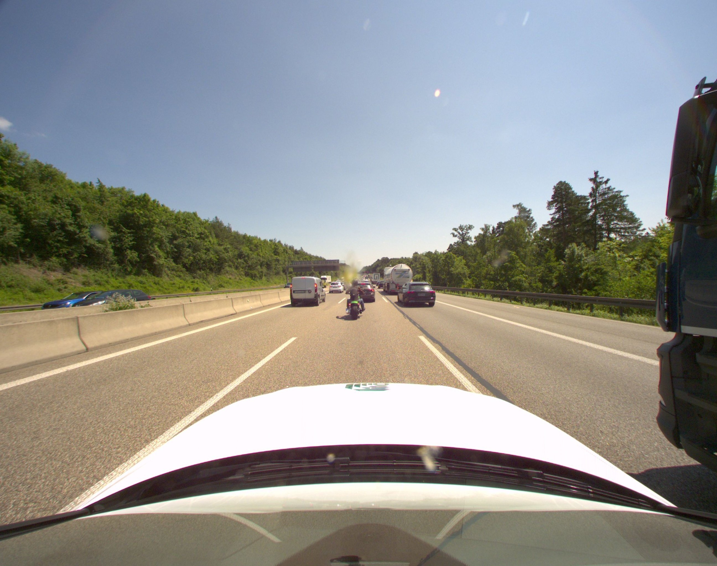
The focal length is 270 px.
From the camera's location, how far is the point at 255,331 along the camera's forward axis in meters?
8.57

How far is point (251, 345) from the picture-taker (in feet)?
22.0

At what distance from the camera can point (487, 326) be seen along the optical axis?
344 inches

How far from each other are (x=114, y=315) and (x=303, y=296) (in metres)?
9.71

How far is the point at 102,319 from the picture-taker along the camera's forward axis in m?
6.78

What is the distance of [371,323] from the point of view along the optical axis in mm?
9699

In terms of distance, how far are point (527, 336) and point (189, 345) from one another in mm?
8613

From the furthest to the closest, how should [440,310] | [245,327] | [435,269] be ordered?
[435,269] > [440,310] > [245,327]

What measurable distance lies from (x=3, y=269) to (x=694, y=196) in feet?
145

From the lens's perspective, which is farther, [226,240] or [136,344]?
[226,240]

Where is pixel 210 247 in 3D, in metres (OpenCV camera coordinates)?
(-34.95, -7.68, 61.40)

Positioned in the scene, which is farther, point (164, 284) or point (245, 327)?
point (164, 284)

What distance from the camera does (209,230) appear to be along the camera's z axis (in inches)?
2686

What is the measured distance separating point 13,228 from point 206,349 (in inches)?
1467

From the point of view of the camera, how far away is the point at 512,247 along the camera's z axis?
53.9 meters

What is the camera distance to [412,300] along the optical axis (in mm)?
15377

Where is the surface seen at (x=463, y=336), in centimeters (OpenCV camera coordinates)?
(269, 146, 724)

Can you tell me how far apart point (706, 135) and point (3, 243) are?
4227 cm

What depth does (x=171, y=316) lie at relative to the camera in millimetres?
9146

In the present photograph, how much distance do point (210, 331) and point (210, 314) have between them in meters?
3.03

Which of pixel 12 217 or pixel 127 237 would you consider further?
pixel 127 237

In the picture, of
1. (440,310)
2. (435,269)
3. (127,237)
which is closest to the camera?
(440,310)

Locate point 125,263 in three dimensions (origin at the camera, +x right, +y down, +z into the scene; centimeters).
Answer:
(-3615, -265, 4068)
